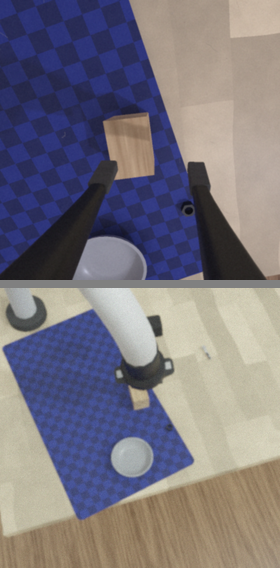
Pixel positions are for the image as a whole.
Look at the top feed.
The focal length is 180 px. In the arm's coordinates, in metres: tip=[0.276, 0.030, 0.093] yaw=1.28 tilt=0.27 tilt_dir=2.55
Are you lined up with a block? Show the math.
Block: pixel (130, 144)
Going straight down, the gripper lands at: (153, 141)
Error right in the image ≈ -0.016 m
Error up in the image ≈ 0.007 m
Image right, in the arm's axes = (cos(yaw), sin(yaw)) = (cos(1.28), sin(1.28)) = (0.287, 0.958)
Image up, in the arm's axes = (-sin(yaw), cos(yaw)) = (-0.958, 0.287)
Move = error right * image right + error up * image up = -0.016 * (0.287, 0.958) + 0.007 * (-0.958, 0.287) = (-0.011, -0.013) m
Target = tip + move = (0.276, 0.030) + (-0.011, -0.013) = (0.265, 0.017) m
Distance to move = sqrt((-0.011)^2 + (-0.013)^2) = 0.017 m
Lined up (within 0.02 m)? 0.017 < 0.02, so yes
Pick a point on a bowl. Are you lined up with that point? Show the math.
Bowl: pixel (111, 260)
Going straight down, the gripper lands at: (153, 141)
Error right in the image ≈ -0.045 m
Error up in the image ≈ -0.128 m
Image right, in the arm's axes = (cos(yaw), sin(yaw)) = (cos(1.28), sin(1.28)) = (0.287, 0.958)
Image up, in the arm's axes = (-sin(yaw), cos(yaw)) = (-0.958, 0.287)
Move = error right * image right + error up * image up = -0.045 * (0.287, 0.958) + (-0.128) * (-0.958, 0.287) = (0.110, -0.080) m
Target = tip + move = (0.276, 0.030) + (0.110, -0.080) = (0.386, -0.050) m
Distance to move = sqrt(0.110^2 + (-0.080)^2) = 0.136 m
Lined up (within 0.02 m)? 0.136 >= 0.02, so no
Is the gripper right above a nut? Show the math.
Nut: pixel (189, 212)
Going straight down, the gripper lands at: (153, 141)
Error right in the image ≈ 0.038 m
Error up in the image ≈ -0.073 m
Image right, in the arm's axes = (cos(yaw), sin(yaw)) = (cos(1.28), sin(1.28)) = (0.287, 0.958)
Image up, in the arm's axes = (-sin(yaw), cos(yaw)) = (-0.958, 0.287)
Move = error right * image right + error up * image up = 0.038 * (0.287, 0.958) + (-0.073) * (-0.958, 0.287) = (0.081, 0.015) m
Target = tip + move = (0.276, 0.030) + (0.081, 0.015) = (0.357, 0.045) m
Distance to move = sqrt(0.081^2 + 0.015^2) = 0.082 m
Lined up (within 0.02 m)? 0.082 >= 0.02, so no
